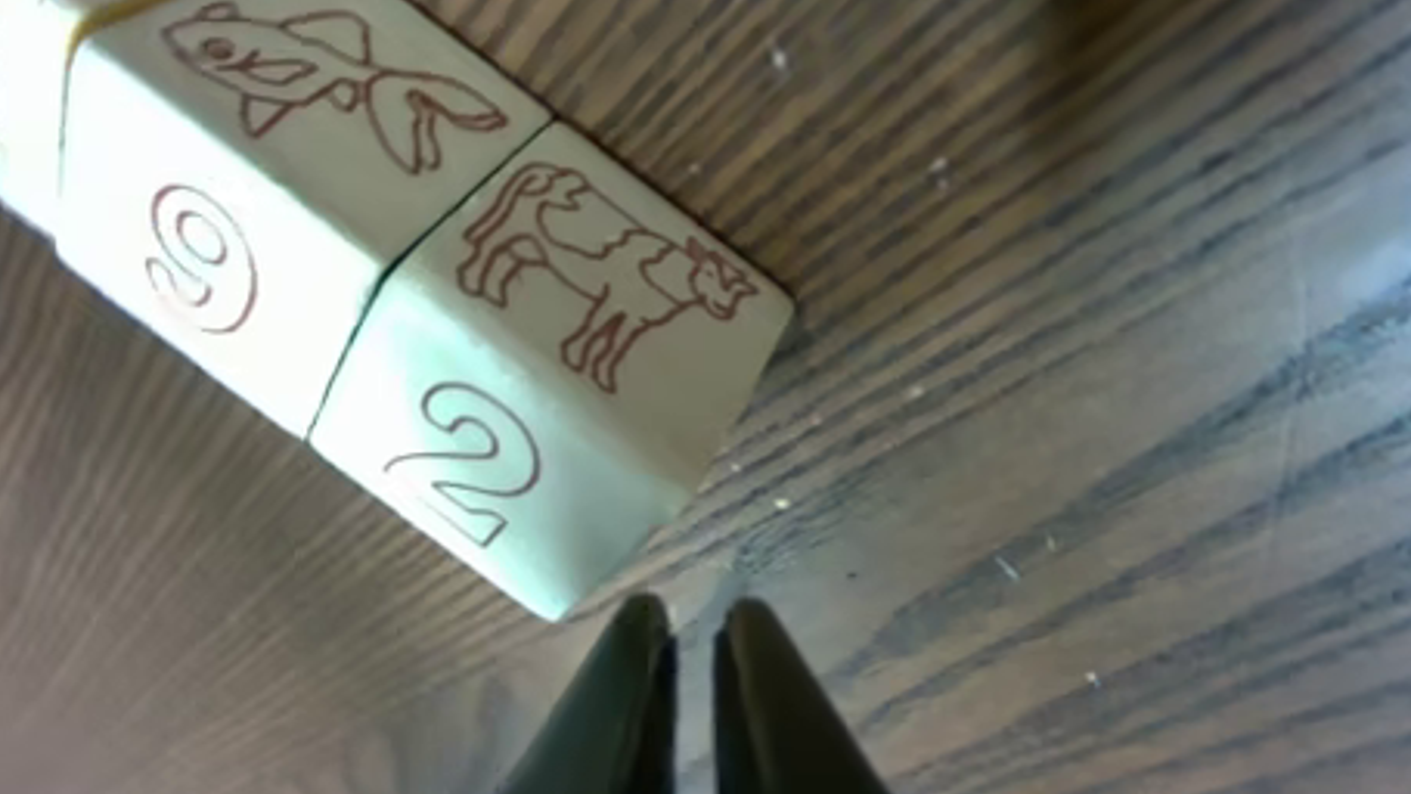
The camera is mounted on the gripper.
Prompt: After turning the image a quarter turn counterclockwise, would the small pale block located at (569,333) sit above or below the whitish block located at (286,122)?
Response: above

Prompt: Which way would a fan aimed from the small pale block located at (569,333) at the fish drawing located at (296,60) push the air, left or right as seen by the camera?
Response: left

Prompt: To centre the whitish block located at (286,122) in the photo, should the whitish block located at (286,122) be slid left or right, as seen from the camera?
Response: right

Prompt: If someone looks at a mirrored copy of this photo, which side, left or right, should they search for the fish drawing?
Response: right

